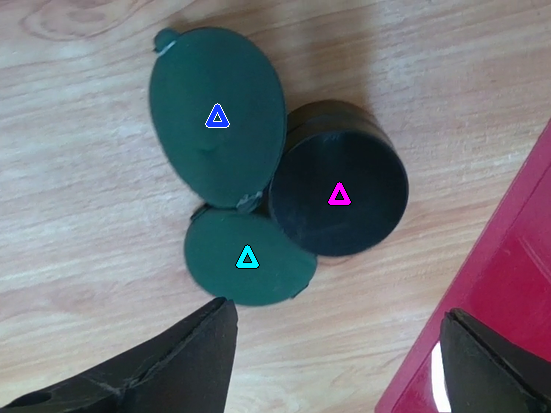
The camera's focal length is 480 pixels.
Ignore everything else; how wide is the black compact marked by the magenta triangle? 4.5 centimetres
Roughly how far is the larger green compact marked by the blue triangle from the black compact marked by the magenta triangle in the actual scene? 4.6 centimetres
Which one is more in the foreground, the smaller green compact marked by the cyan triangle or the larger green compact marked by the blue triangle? the larger green compact
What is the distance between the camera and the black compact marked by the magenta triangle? 15.9 centimetres
